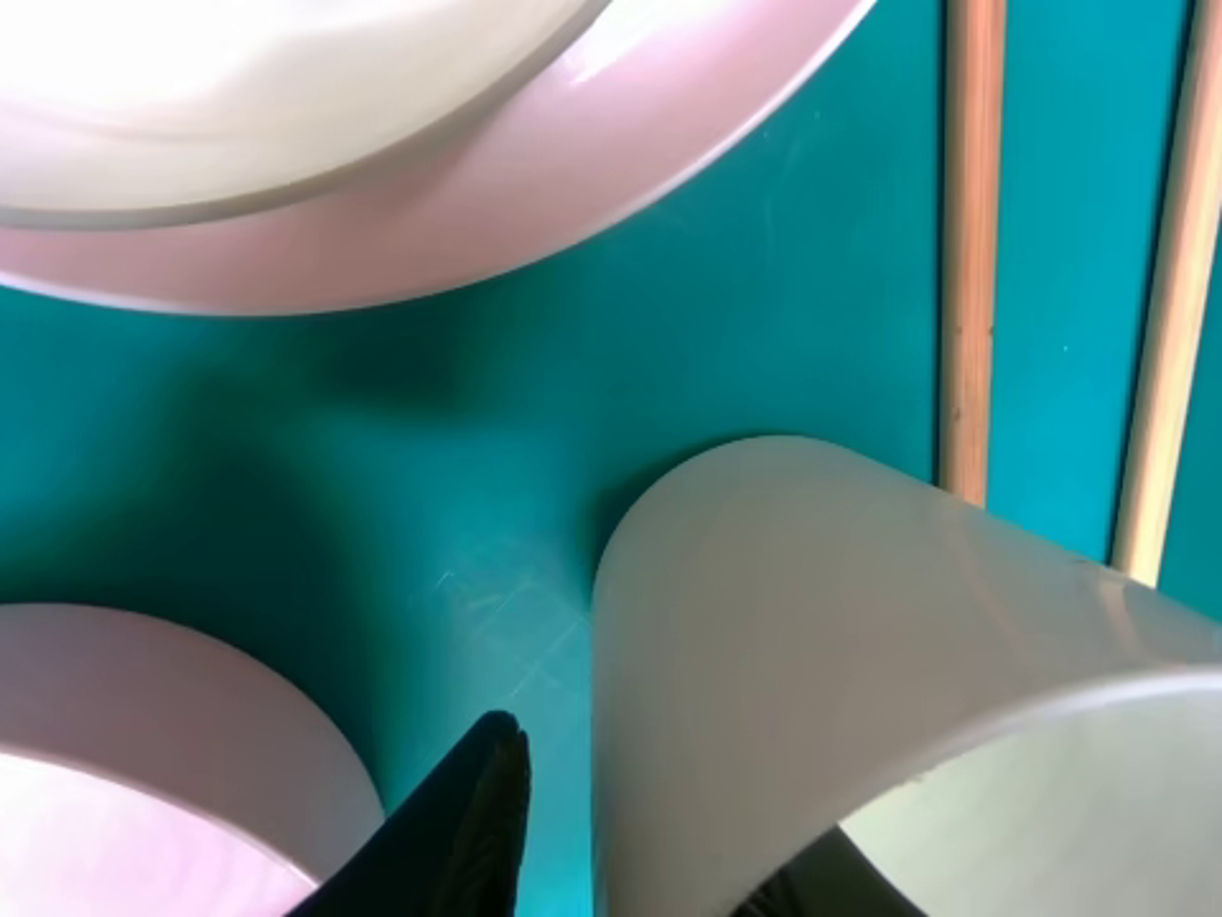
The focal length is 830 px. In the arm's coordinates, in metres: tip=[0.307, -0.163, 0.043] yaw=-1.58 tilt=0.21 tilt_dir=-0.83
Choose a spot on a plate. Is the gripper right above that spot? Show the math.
Plate: pixel (681, 67)
Spot straight below the gripper: (570, 573)
Gap right in the picture ≈ 0.011 m
Gap up in the picture ≈ 0.076 m
Picture right, in the arm's axes = (cos(yaw), sin(yaw)) = (cos(-1.58), sin(-1.58)) = (-0.009, -1.000)
Picture up, in the arm's axes = (-sin(yaw), cos(yaw)) = (1.000, -0.009)
Move = gap right × picture right + gap up × picture up = 0.011 × (-0.009, -1.000) + 0.076 × (1.000, -0.009) = (0.076, -0.012) m
Goal = tip + move = (0.307, -0.163) + (0.076, -0.012) = (0.383, -0.175) m
Length of the move = √(0.076² + (-0.012)²) = 0.077 m
Lined up (within 0.02 m)? 0.077 ≥ 0.02, so no
